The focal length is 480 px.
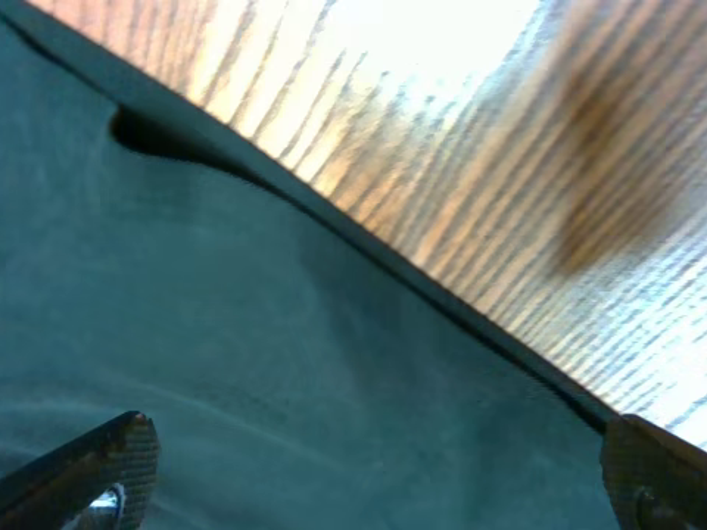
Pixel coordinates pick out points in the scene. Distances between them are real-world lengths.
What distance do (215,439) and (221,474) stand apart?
0.023 metres

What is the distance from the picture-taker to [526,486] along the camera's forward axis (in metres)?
0.155

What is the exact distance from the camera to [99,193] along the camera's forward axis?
17.2cm

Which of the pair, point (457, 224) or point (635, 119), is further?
point (457, 224)

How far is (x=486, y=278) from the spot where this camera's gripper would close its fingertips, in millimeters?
55

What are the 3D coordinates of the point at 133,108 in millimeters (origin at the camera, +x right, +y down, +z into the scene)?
(-67, -48, 149)

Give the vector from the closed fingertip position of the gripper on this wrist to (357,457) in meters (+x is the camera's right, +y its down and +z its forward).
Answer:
(-0.003, 0.038, 0.085)

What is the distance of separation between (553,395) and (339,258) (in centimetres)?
7.4

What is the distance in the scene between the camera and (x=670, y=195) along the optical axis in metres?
0.102

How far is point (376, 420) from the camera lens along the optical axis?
0.168 metres

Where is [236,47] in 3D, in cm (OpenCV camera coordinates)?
(-3.1, -5.8, 12.8)

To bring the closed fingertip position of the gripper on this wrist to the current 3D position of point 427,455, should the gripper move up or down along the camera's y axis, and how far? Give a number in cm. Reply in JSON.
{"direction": "down", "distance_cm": 3.2}

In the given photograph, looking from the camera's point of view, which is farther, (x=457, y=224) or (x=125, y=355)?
(x=125, y=355)

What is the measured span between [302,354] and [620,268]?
0.104 meters

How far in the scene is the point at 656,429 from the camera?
0.258 feet

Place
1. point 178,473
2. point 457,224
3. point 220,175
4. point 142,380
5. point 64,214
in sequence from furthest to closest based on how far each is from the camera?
1. point 178,473
2. point 142,380
3. point 64,214
4. point 220,175
5. point 457,224

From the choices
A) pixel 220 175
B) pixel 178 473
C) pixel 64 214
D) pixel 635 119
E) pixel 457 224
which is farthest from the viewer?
pixel 178 473

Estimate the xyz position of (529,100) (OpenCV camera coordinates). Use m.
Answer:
(0.040, -0.037, 0.105)

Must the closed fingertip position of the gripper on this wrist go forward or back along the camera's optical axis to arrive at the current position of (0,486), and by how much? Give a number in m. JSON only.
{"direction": "back", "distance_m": 0.029}

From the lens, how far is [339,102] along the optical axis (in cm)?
12.3

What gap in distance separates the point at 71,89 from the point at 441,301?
0.441 ft

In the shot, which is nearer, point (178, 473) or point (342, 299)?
point (342, 299)

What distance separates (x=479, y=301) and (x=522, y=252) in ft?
0.063

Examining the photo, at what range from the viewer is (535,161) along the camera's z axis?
111 millimetres

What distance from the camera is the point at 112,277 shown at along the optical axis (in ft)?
0.613

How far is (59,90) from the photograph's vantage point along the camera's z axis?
158 millimetres
